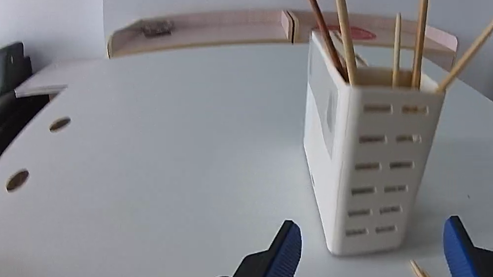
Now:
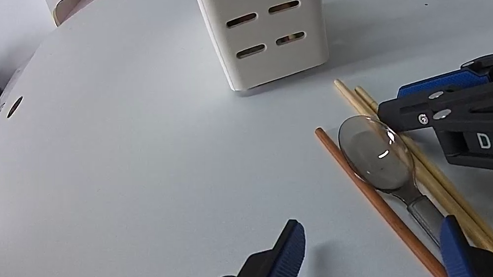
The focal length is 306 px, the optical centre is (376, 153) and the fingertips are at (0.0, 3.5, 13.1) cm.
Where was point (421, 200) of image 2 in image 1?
out of view
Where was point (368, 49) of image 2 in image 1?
[429, 235]
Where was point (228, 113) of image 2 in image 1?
[323, 267]
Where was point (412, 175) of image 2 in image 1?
out of view
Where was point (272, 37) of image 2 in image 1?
[374, 221]
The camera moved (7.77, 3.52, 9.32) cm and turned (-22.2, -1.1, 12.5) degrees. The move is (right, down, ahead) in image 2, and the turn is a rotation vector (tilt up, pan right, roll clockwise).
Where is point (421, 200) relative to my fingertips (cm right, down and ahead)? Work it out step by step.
In image 1: out of view, so can't triangulate
Estimated depth ≈ 15.4 cm
Right of the camera = (x - centre x) · depth / focal length = (421 - 376) · 15.4 / 306 = 2.3 cm
Down from the camera = (y - centre y) · depth / focal length = (200 - 153) · 15.4 / 306 = 2.4 cm
From the fingertips = (right, down, depth) - fingertips = (2.3, 2.4, 15.4) - (0.0, 3.5, 13.1) = (2.3, -1.1, 2.3) cm
Between the fingers? no
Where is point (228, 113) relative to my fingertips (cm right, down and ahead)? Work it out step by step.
In image 1: (323, 267)
Lens distortion: too large to triangulate
Estimated depth ≈ 20.4 cm
Right of the camera ≈ -10.9 cm
Down from the camera ≈ -2.9 cm
From the fingertips = (right, down, depth) - fingertips = (-10.9, -2.9, 20.4) - (0.0, 3.5, 13.1) = (-10.9, -6.4, 7.3) cm
Between the fingers? no
